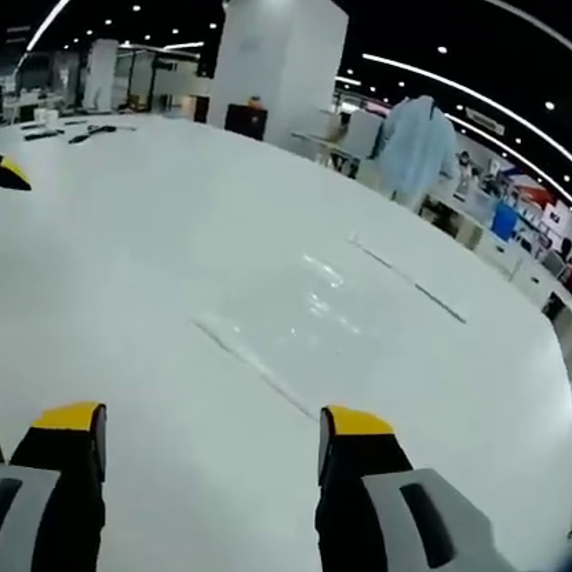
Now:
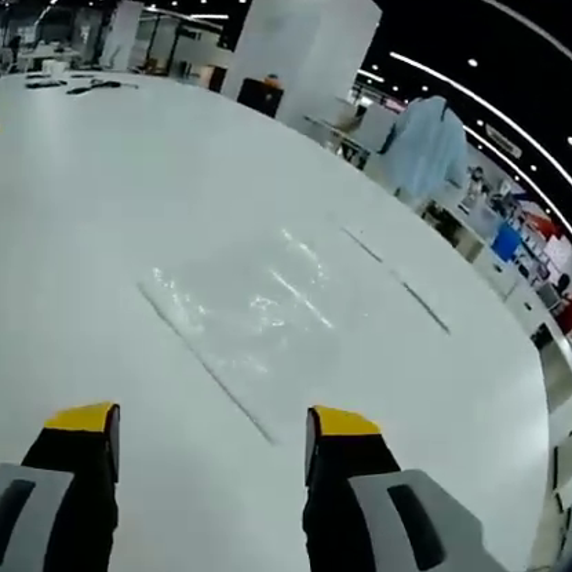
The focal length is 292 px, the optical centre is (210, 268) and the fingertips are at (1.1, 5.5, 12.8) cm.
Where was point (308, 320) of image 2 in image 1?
[340, 331]
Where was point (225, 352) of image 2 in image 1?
[280, 369]
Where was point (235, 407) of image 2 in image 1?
[298, 413]
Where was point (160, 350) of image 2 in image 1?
[228, 377]
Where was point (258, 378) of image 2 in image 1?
[310, 386]
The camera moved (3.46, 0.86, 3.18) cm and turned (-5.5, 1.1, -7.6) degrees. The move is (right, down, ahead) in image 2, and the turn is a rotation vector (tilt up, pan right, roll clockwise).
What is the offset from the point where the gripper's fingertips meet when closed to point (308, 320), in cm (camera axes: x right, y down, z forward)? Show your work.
Same point in image 1: (340, 331)
Lens distortion: too large to triangulate
Depth ≈ 26.5 cm
Right of the camera ≈ 9.3 cm
Down from the camera ≈ 5.0 cm
Offset = (right, down, depth) − fingertips = (9.3, 5.0, 26.5) − (1.1, 5.5, 12.8) = (8.2, -0.5, 13.7) cm
Would the fingertips close on that exact spot? no
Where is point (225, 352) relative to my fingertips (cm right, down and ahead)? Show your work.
Same point in image 1: (280, 369)
Lens distortion: too large to triangulate
Depth ≈ 21.2 cm
Right of the camera ≈ 1.1 cm
Down from the camera ≈ 6.3 cm
Offset = (right, down, depth) − fingertips = (1.1, 6.3, 21.2) − (1.1, 5.5, 12.8) = (0.0, 0.8, 8.4) cm
Would the fingertips close on that exact spot? no
